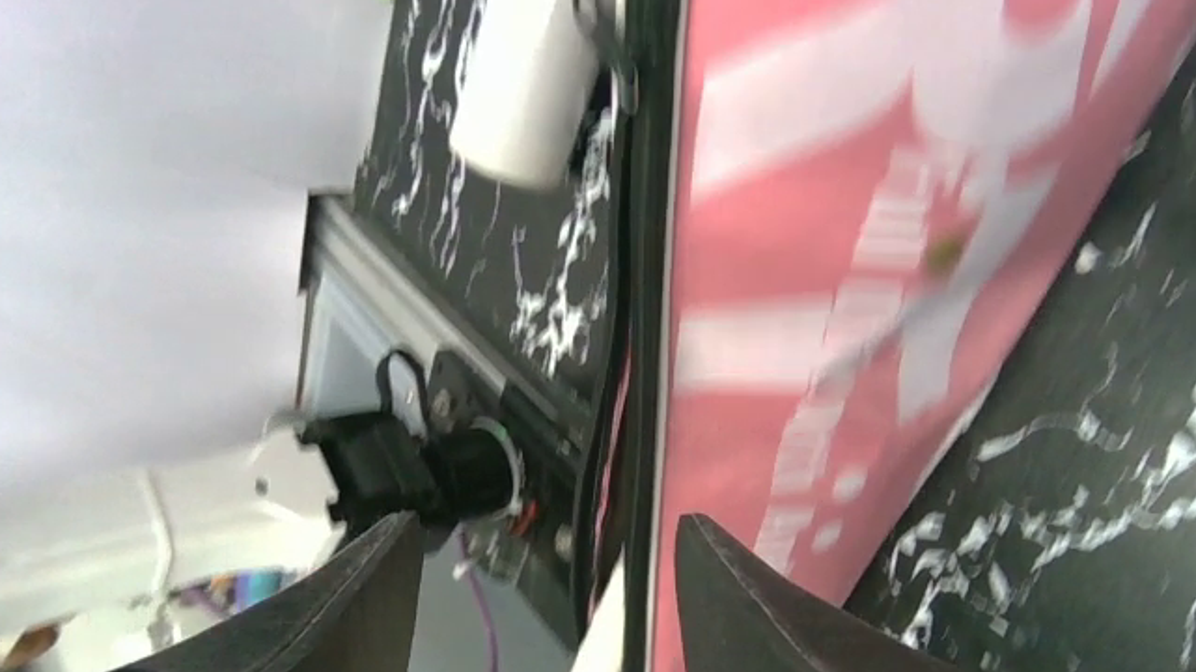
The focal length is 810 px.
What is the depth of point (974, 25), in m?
0.17
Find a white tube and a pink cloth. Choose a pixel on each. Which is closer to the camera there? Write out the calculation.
White tube: pixel (534, 55), depth: about 38.7 cm
Pink cloth: pixel (918, 101), depth: about 17.6 cm
Compare the depths: 17.6 < 38.7
Closer: pink cloth
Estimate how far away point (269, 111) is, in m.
0.63
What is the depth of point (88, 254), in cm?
61.1
